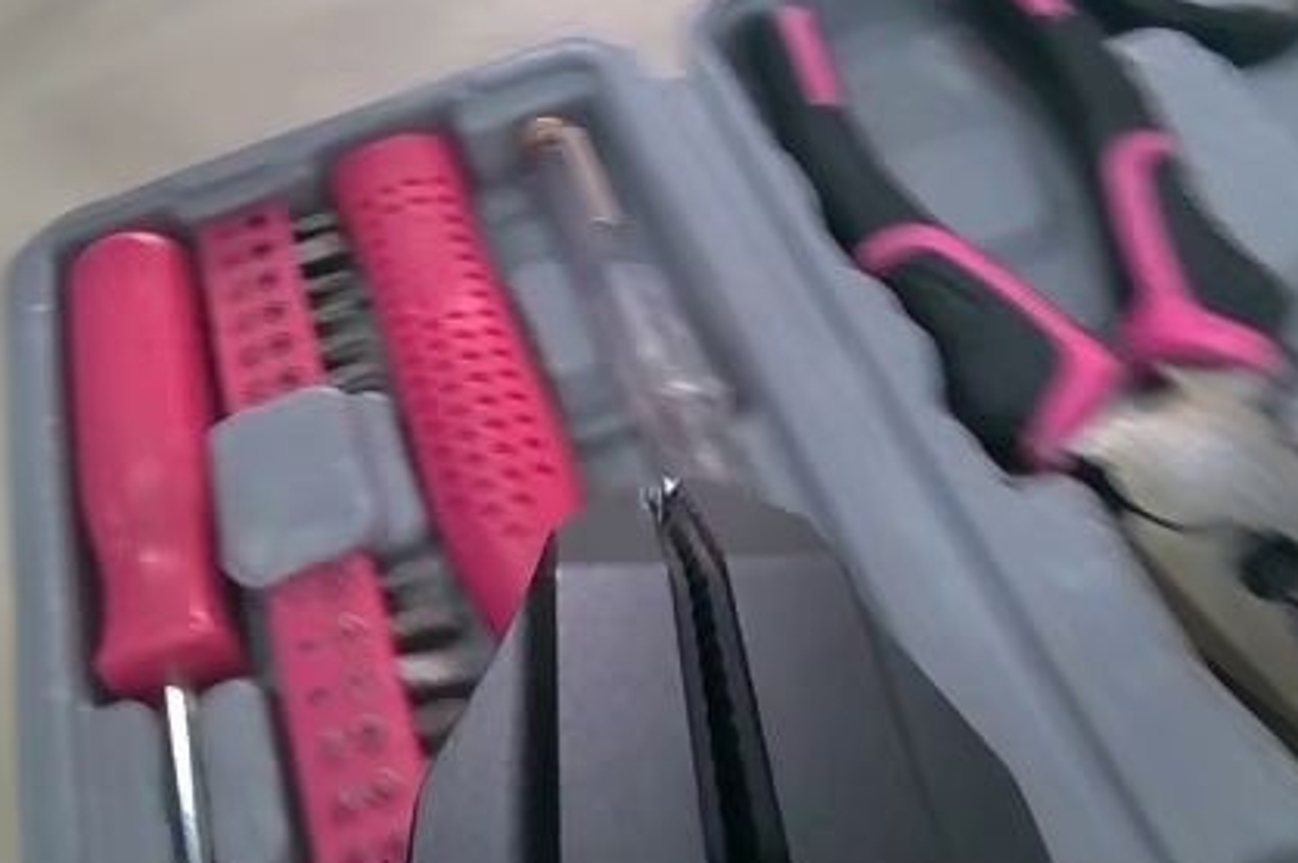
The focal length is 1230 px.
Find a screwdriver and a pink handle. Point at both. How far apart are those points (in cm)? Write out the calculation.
Screwdriver: at (141, 398), depth ≈ 19.9 cm
Pink handle: at (498, 473), depth ≈ 17.6 cm
Gap across the image ≈ 6.0 cm
Depth gap = 19.9 - 17.6 = 2.3 cm
Straight-line distance = √(gap across the image² + depth gap²) = √(6.0² + 2.3²) = 6.4 cm
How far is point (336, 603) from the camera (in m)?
0.173
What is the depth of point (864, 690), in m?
0.067
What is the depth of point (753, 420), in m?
0.180
